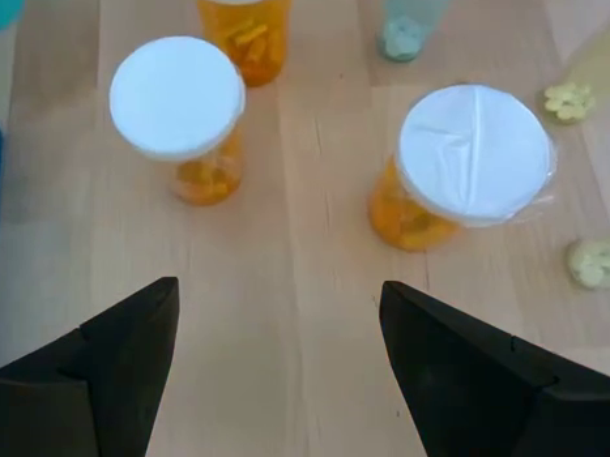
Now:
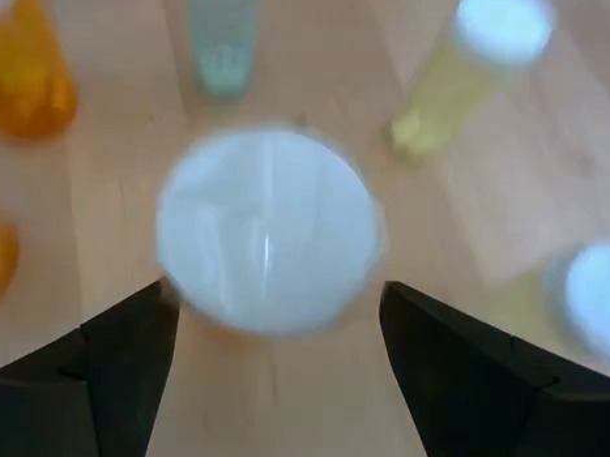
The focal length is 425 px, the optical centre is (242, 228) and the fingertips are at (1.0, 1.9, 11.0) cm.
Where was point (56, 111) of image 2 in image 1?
[273, 63]
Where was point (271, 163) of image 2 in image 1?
[477, 110]
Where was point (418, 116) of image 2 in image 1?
[575, 86]
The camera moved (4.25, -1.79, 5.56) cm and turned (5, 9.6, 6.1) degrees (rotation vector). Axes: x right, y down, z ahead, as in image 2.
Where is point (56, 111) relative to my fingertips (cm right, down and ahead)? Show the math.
In image 1: (273, 63)
Lens distortion: small
Without the rotation = (273, 63) rotated by (-5, -9.6, -6.1) degrees = (186, 105)
Shift in x = 186 - 56 = 130 px
Pixels from centre = 186 - 242 = -56 px
Depth = (focal length * move right - pixels from centre * move ahead) / shift = (425 * 4.25 - (-56) * 5.56) / 130 = (1806.25 - (-311.36)) / 130 = 2117.61 / 130 = 16.3 cm
Right of the camera = (x - centre x) * depth / focal length = (56 - 242) * 16.3 / 425 = -7.1 cm
Down from the camera = (y - centre y) * depth / focal length = (111 - 228) * 16.3 / 425 = -4.5 cm
Offset = (right, down, depth) - fingertips = (-7.1, -4.5, 16.3) - (1.0, 1.9, 11.0) = (-8.1, -6.4, 5.3) cm
Is that point where the fingertips would close? no
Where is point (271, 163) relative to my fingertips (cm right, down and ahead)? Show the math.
In image 1: (477, 110)
Lens distortion: small
Without the rotation = (477, 110) rotated by (-5, -9.6, -6.1) degrees = (377, 137)
Shift in x = 377 - 271 = 106 px
Pixels from centre = 377 - 242 = 135 px
Depth = (focal length * move right - pixels from centre * move ahead) / shift = (425 * 4.25 - 135 * 5.56) / 106 = (1806.25 - 750.6) / 106 = 1055.65 / 106 = 10.0 cm
Right of the camera = (x - centre x) * depth / focal length = (271 - 242) * 10.0 / 425 = 0.7 cm
Down from the camera = (y - centre y) * depth / focal length = (163 - 228) * 10.0 / 425 = -1.5 cm
Offset = (right, down, depth) - fingertips = (0.7, -1.5, 10.0) - (1.0, 1.9, 11.0) = (-0.3, -3.4, -1.0) cm
Is that point where the fingertips would close? no
